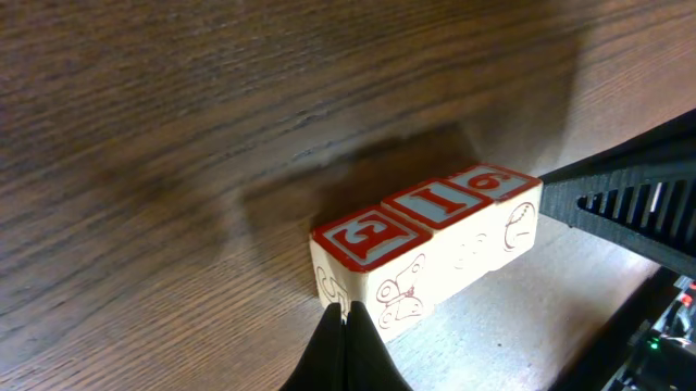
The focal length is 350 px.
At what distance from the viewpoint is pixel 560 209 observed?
15.7 cm

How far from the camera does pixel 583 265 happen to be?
275 millimetres

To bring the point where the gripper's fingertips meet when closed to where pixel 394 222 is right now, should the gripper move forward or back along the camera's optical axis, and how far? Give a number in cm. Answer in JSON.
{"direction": "forward", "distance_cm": 2.2}

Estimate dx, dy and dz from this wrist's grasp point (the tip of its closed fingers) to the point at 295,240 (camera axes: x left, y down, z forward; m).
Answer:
(0.017, -0.019, 0.022)

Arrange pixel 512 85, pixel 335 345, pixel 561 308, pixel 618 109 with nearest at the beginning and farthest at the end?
pixel 335 345
pixel 512 85
pixel 618 109
pixel 561 308

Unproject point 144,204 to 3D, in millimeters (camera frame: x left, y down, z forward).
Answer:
(52, 2, 88)

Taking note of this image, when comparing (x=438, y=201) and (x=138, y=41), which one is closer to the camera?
(x=138, y=41)

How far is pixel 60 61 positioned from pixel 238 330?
8.8 centimetres

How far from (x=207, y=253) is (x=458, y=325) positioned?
0.150 metres

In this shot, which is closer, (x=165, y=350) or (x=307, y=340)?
(x=165, y=350)

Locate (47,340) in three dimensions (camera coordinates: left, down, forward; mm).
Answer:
(74, 36, 86)

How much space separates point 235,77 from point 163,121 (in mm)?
21

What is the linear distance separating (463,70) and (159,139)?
0.108 metres

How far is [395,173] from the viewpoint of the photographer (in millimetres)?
132

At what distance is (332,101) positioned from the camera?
0.108 m

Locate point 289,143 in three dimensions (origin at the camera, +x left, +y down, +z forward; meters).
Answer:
(0.018, -0.016, 0.105)

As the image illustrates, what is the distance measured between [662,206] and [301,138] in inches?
5.72

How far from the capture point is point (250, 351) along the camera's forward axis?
12.2 centimetres

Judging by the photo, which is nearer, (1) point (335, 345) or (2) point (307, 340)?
(1) point (335, 345)

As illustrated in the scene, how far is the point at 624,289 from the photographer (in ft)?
1.201

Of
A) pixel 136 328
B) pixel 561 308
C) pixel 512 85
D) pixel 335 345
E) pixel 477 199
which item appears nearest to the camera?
pixel 335 345

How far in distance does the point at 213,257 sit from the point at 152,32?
0.060 m

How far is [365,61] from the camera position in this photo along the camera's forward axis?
0.361 ft

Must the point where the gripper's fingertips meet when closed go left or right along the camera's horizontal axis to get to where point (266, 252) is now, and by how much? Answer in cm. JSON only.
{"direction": "left", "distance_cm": 2.5}

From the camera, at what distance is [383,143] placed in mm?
125

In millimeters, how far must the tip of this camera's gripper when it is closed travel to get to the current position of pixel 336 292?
17

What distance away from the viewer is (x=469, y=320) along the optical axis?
201 mm
